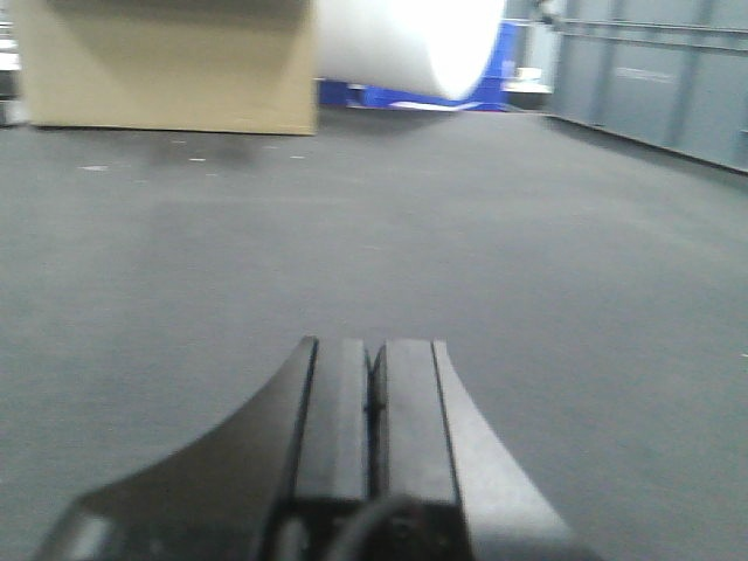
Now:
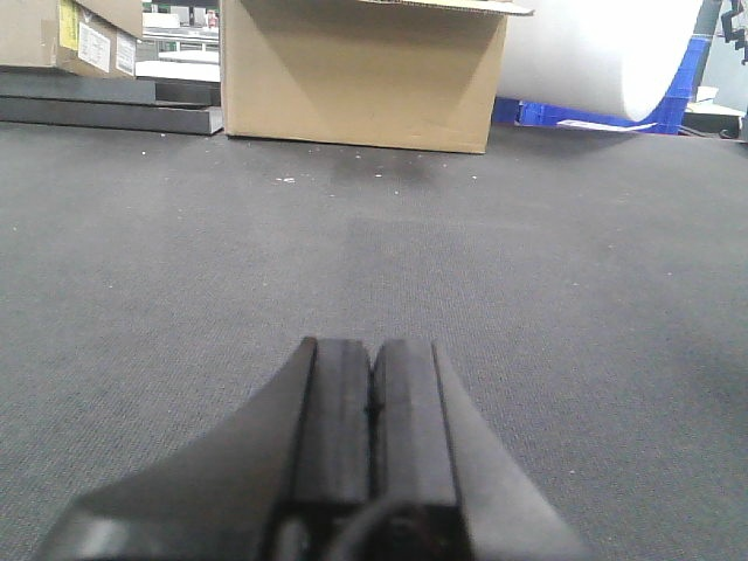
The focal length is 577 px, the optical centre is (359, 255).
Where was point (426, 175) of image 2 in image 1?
[248, 157]
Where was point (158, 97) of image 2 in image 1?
out of view
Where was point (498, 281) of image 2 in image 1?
[299, 250]
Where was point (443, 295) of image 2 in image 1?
[241, 267]
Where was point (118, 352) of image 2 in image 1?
out of view
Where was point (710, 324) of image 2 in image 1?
[479, 271]
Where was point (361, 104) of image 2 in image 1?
[180, 89]
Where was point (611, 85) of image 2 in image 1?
[424, 67]
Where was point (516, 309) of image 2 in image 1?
[309, 274]
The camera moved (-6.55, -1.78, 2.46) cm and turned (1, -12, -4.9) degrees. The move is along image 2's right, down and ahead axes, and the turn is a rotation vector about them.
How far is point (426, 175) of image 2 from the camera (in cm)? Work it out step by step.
Same point in image 1: (248, 157)
Lens distortion: small
Corrected for the turn = (248, 157) rotated by (-1, 12, 4.9) degrees = (378, 165)
Parallax in x = 378 − 426 = -48 px
Pixels from centre = 378 − 359 = 19 px
Depth = (focal length × move right − pixels from centre × move ahead) / parallax = (577 × (-6.55) − 19 × 2.46) / (-48) = (-3779.35 − 46.74) / (-48) = -3826.09 / (-48) = 79.7 cm
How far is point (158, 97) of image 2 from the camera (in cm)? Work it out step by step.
Same point in image 1: out of view, so can't triangulate
Estimated depth ≈ 92.0 cm
